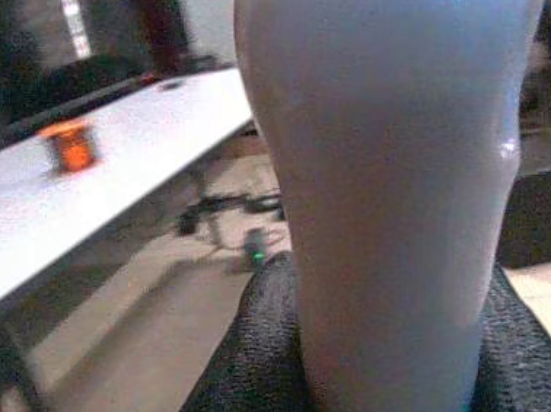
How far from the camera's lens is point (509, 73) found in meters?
0.06

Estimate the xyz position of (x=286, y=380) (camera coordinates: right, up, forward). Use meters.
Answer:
(0.001, -0.019, 0.064)

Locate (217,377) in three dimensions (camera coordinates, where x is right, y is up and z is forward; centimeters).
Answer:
(-0.6, -1.9, 6.6)

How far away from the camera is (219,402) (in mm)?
62

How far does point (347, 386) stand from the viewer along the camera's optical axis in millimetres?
60

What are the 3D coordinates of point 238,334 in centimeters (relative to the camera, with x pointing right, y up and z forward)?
(-0.4, -1.6, 7.2)

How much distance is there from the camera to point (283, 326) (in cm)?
6.8

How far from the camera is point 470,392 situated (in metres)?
0.06

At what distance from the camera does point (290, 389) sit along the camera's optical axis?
63 mm

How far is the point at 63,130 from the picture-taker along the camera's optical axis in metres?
1.06

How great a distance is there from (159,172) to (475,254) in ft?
2.97

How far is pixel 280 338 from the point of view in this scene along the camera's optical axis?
0.219 ft

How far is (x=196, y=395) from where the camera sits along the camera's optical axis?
68 mm
